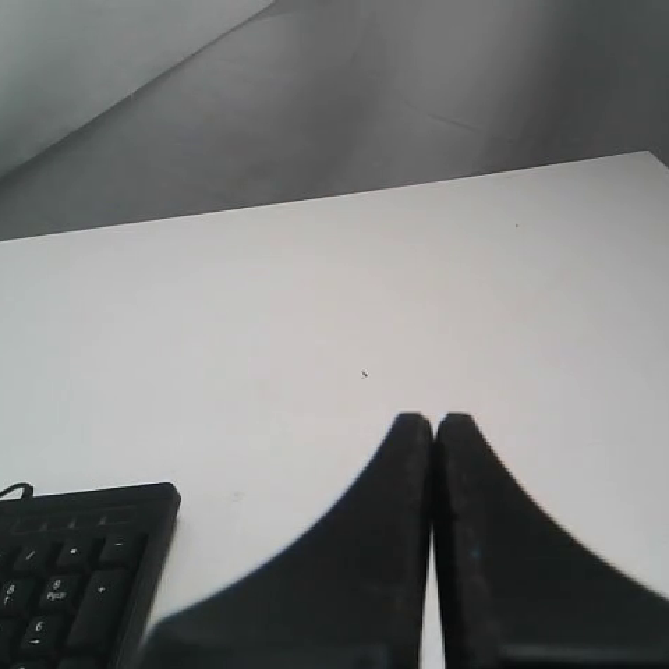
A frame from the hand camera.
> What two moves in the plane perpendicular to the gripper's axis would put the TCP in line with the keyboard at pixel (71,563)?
left by 162mm, down by 148mm
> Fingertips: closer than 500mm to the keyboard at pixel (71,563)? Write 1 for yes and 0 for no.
1
